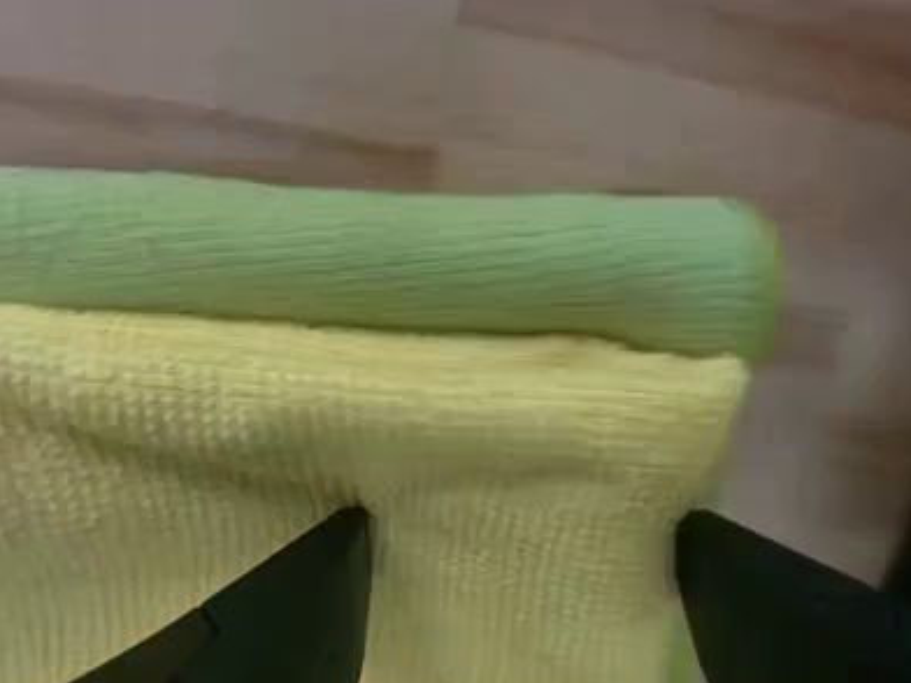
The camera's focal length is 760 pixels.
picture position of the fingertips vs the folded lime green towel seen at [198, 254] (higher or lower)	Lower.
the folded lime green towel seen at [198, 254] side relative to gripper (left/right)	Left.
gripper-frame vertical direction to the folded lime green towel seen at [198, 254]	Up.
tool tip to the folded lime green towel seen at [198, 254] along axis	0.006 m.
